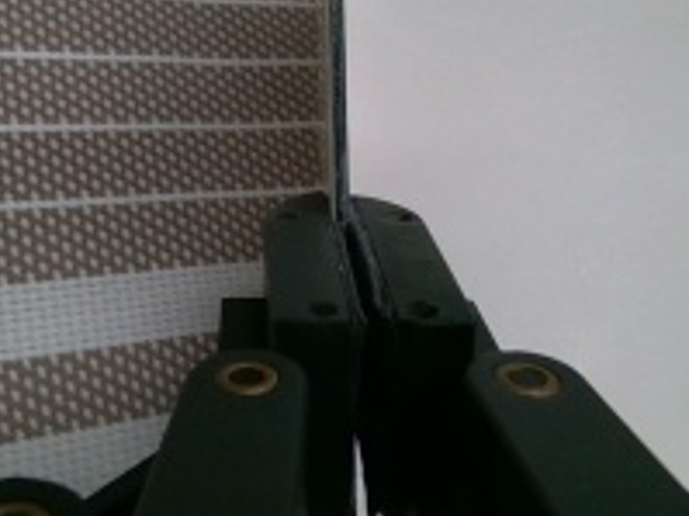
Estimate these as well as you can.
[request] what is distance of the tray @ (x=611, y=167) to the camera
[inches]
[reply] around 5.7 inches
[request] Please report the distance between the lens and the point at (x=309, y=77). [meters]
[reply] around 0.147 meters
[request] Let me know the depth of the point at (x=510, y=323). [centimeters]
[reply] around 12.6 centimeters
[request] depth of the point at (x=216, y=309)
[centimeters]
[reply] around 12.5 centimeters
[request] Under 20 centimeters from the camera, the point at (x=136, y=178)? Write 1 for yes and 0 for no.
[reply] 1
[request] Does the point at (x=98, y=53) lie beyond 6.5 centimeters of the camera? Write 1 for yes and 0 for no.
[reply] 1
